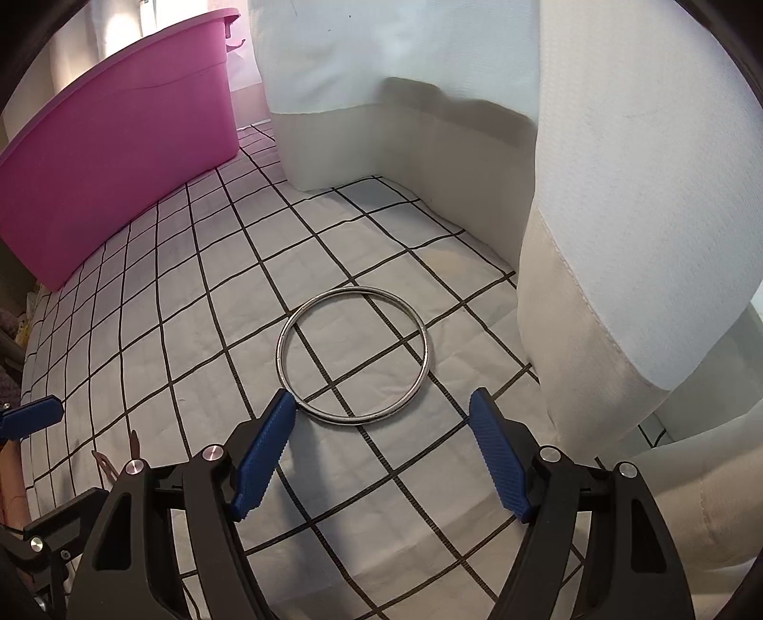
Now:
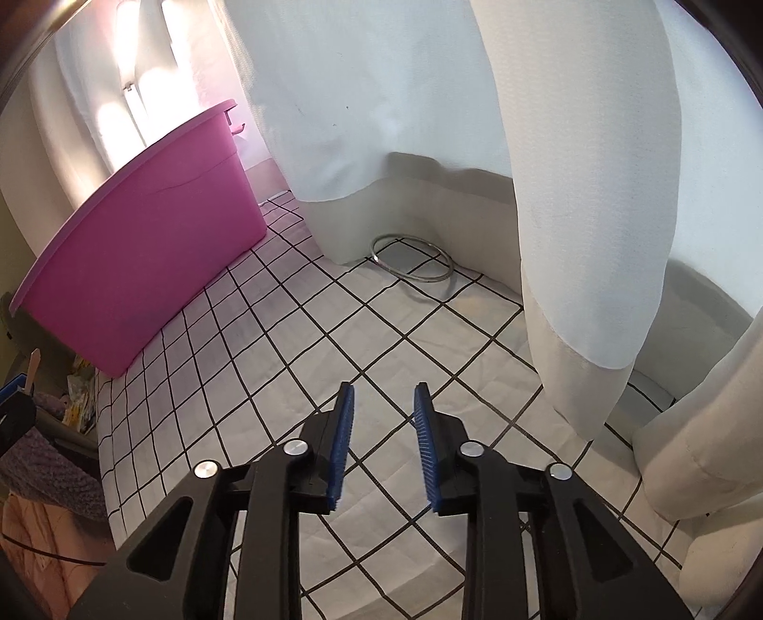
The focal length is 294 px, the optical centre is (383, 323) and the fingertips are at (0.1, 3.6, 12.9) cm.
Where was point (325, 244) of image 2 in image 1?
[290, 167]
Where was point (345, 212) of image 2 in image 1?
[321, 133]
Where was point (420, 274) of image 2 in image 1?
[389, 214]
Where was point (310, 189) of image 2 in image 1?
[285, 97]
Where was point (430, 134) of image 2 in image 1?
[439, 58]
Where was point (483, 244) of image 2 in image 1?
[474, 192]
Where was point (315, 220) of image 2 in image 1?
[285, 136]
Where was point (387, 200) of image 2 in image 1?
[373, 129]
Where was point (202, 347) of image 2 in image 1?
[134, 264]
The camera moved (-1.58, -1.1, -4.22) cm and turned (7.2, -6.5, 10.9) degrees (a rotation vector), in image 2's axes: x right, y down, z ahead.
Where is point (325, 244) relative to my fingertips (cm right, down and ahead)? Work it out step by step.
In image 1: (290, 167)
Lens distortion: too large to triangulate
Estimated depth ≈ 26.5 cm
Right of the camera ≈ -5.4 cm
Down from the camera ≈ -7.4 cm
Offset = (right, down, depth) - fingertips = (-5.4, -7.4, 26.5) - (0.1, 3.6, 12.9) = (-5.5, -11.0, 13.6) cm
Is that point where the fingertips would close? no
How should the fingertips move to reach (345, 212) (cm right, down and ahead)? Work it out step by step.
In image 1: (321, 133)
Lens distortion: too large to triangulate
Estimated depth ≈ 24.3 cm
Right of the camera ≈ -3.3 cm
Down from the camera ≈ -9.7 cm
Offset = (right, down, depth) - fingertips = (-3.3, -9.7, 24.3) - (0.1, 3.6, 12.9) = (-3.4, -13.3, 11.4) cm
Is that point where the fingertips would close? no
